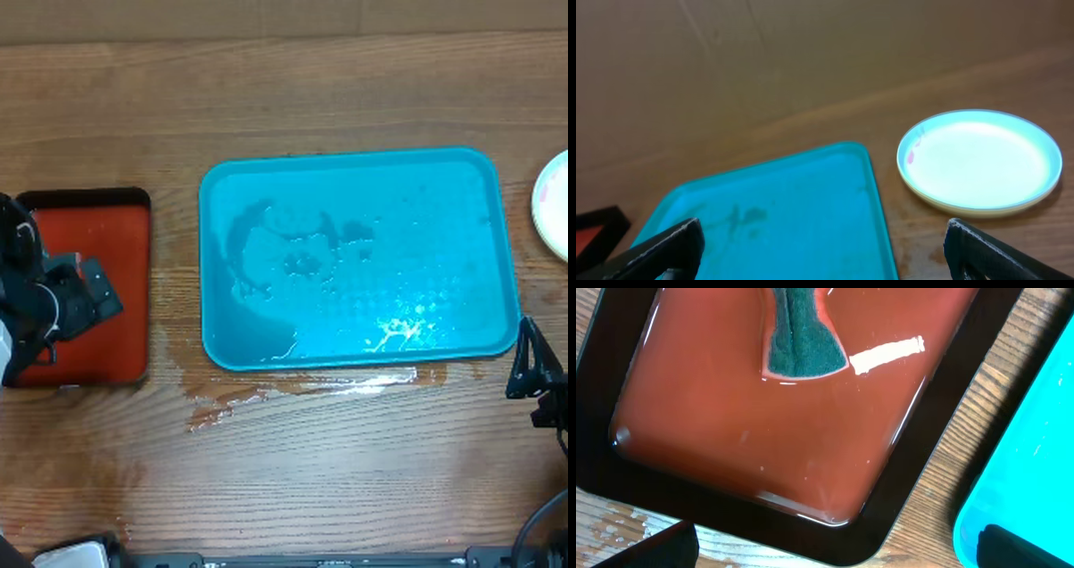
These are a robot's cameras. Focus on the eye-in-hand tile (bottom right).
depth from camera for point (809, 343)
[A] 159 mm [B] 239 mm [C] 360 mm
A

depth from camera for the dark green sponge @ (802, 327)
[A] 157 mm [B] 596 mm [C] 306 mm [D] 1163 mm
A

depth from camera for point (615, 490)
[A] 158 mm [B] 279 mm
A

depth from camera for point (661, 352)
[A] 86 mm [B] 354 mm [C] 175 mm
C

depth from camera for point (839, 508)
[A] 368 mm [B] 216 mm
B

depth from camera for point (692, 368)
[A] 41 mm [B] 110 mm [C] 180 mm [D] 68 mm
C

